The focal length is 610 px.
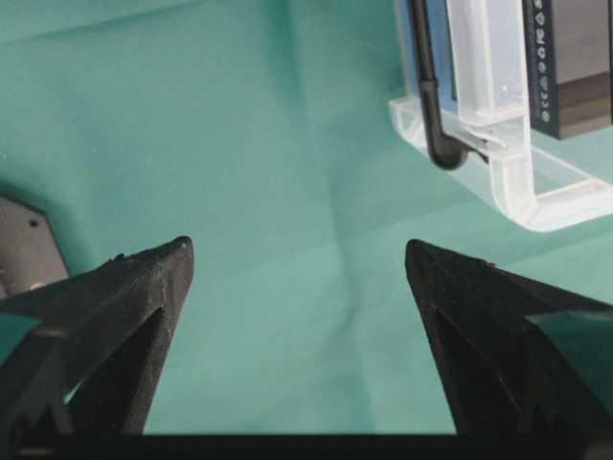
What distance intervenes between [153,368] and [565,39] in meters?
0.26

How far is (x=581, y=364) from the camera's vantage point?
0.09m

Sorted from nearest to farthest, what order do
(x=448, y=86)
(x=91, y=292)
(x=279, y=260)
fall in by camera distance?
1. (x=91, y=292)
2. (x=448, y=86)
3. (x=279, y=260)

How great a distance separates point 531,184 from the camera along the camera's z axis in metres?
0.27

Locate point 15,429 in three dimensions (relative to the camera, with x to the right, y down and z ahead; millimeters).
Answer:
(-40, 29, 87)

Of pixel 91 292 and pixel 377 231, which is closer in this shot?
pixel 91 292

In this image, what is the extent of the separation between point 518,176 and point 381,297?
0.22 metres

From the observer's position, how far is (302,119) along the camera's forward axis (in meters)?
0.41

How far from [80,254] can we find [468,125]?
0.893 ft

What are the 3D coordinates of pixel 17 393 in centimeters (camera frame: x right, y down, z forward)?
(-4.0, 2.4, 8.8)

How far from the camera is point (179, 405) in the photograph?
476 millimetres

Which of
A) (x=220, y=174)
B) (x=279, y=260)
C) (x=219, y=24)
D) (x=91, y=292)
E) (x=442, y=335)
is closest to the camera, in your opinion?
(x=91, y=292)

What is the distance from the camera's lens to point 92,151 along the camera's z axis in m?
0.39

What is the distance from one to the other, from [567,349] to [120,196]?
349 millimetres

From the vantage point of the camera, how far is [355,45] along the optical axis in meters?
0.40

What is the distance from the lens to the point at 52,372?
0.09 meters

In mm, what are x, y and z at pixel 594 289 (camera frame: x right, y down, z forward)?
(255, 55, 522)

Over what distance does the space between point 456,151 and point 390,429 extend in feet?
0.99

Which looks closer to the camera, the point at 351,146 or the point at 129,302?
the point at 129,302

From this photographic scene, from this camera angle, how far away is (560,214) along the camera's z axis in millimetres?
282

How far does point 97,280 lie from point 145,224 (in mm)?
297

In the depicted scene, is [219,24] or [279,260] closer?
[219,24]

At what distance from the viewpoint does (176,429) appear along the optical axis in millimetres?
483
